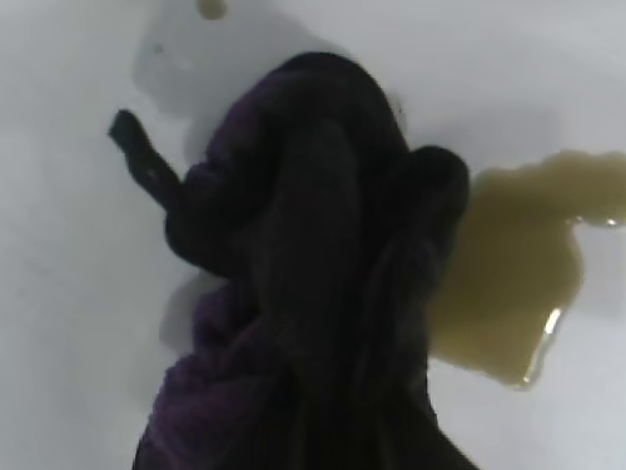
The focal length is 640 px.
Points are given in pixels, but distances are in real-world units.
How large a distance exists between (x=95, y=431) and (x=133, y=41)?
0.366 ft

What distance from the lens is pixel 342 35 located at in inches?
6.48

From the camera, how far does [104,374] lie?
187 mm

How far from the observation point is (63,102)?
18.5 centimetres

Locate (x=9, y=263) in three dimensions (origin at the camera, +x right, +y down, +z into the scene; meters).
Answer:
(-0.089, 0.008, 0.192)

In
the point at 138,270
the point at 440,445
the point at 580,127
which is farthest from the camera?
the point at 138,270

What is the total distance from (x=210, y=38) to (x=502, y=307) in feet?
0.340

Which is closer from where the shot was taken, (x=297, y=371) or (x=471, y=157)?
(x=297, y=371)

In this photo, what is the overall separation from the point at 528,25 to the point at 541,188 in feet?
0.127

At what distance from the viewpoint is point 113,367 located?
18.7 centimetres

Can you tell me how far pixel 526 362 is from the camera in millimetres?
158

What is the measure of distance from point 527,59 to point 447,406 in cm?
8.8

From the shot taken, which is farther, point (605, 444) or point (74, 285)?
point (74, 285)

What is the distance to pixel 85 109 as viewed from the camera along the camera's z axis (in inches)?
7.22

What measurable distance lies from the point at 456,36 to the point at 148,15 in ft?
0.273

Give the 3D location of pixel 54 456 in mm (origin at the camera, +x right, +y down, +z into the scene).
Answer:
(-76, 66, 193)

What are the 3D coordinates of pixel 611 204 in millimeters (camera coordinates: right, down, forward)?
(70, -7, 150)

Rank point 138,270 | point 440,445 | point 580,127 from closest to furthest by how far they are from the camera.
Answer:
point 440,445, point 580,127, point 138,270

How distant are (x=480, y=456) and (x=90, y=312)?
114mm

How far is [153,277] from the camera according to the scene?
0.182 m

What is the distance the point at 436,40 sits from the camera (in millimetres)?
159

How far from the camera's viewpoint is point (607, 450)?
0.508 ft

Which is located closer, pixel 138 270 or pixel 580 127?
pixel 580 127
